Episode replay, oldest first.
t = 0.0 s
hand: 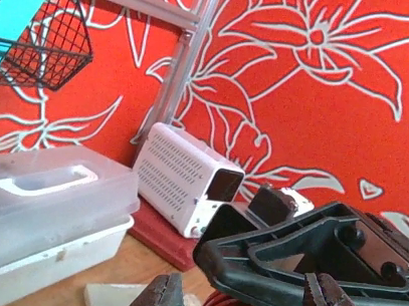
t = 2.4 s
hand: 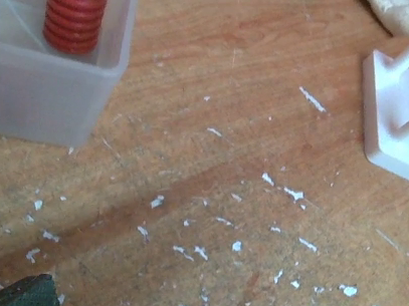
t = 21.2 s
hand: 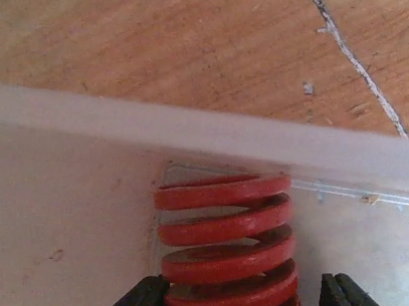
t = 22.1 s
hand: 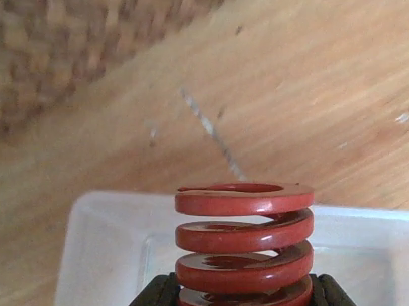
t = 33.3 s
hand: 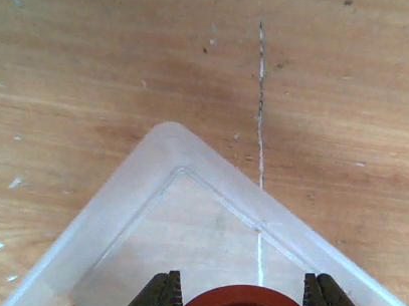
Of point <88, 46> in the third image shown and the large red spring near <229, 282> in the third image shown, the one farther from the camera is point <88, 46> in the third image shown.
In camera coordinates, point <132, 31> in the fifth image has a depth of 22 cm.
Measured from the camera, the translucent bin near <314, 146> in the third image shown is 10 cm away.
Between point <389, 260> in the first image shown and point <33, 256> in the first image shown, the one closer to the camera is point <389, 260> in the first image shown.
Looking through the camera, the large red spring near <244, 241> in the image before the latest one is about 7 cm away.
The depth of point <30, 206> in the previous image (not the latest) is 22 cm.
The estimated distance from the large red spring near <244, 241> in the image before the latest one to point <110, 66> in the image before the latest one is 18 cm.
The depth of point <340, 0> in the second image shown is 39 cm.
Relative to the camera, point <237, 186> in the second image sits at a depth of 23 cm.
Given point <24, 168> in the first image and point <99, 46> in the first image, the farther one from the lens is point <99, 46> in the first image.
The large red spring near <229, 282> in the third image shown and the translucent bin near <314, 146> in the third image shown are 4 cm apart.
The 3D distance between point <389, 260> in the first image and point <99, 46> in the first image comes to 61 cm.
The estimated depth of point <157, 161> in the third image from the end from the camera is 11 cm.
